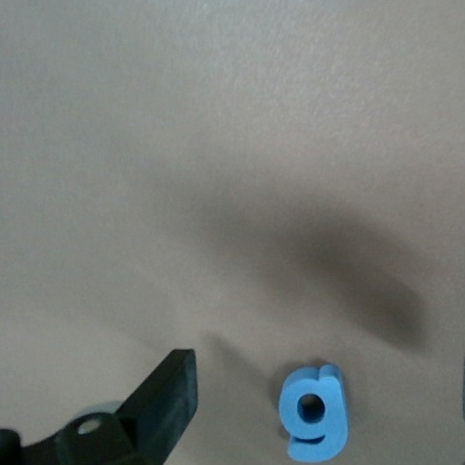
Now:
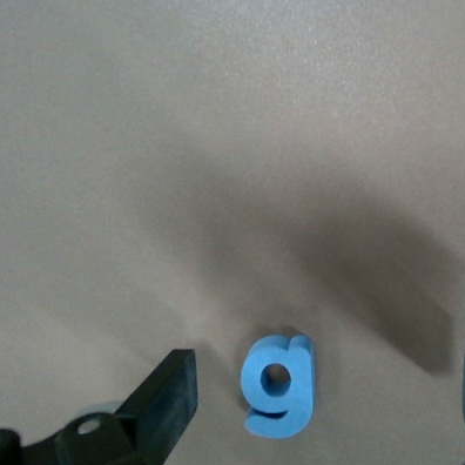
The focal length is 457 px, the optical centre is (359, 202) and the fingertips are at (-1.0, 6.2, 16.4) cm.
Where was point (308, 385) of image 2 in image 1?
[340, 410]
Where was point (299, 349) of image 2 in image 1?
[328, 378]
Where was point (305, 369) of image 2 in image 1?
[337, 396]
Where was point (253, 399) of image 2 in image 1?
[292, 428]
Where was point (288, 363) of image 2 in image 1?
[320, 392]
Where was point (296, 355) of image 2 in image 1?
[326, 383]
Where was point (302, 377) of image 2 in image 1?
[334, 404]
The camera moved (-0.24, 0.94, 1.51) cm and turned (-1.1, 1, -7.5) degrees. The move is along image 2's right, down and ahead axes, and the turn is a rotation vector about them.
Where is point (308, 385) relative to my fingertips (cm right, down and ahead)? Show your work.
Same point in image 1: (340, 410)
Lens distortion: small
Corrected for the turn = (340, 410) rotated by (1.1, -1, 7.5) degrees = (306, 395)
Disparity in y = 395 - 385 = 10 px
Pixels from centre = 395 - 202 = 193 px
Depth = (focal length * move down - pixels from centre * move ahead) / disparity = (457 * 0.94 - 193 * 1.51) / 10 = (429.58 - 291.43) / 10 = 138.15 / 10 = 13.8 cm
Right of the camera = (x - centre x) * depth / focal length = (308 - 359) * 13.8 / 457 = -1.5 cm
Down from the camera = (y - centre y) * depth / focal length = (385 - 202) * 13.8 / 457 = 5.5 cm
From the fingertips = (right, down, depth) - fingertips = (-1.5, 5.5, 13.8) - (-1.0, 6.2, 16.4) = (-0.5, -0.7, -2.6) cm
Between the fingers? yes
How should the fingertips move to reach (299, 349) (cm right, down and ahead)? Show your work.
Same point in image 1: (328, 378)
Lens distortion: small
Corrected for the turn = (328, 378) rotated by (1.1, -1, 7.5) degrees = (298, 362)
Disparity in y = 362 - 349 = 13 px
Pixels from centre = 362 - 202 = 160 px
Depth = (focal length * move down - pixels from centre * move ahead) / disparity = (457 * 0.94 - 160 * 1.51) / 13 = (429.58 - 241.6) / 13 = 187.98 / 13 = 14.5 cm
Right of the camera = (x - centre x) * depth / focal length = (299 - 359) * 14.5 / 457 = -1.9 cm
Down from the camera = (y - centre y) * depth / focal length = (349 - 202) * 14.5 / 457 = 4.7 cm
From the fingertips = (right, down, depth) - fingertips = (-1.9, 4.7, 14.5) - (-1.0, 6.2, 16.4) = (-0.9, -1.5, -1.9) cm
Between the fingers? maybe
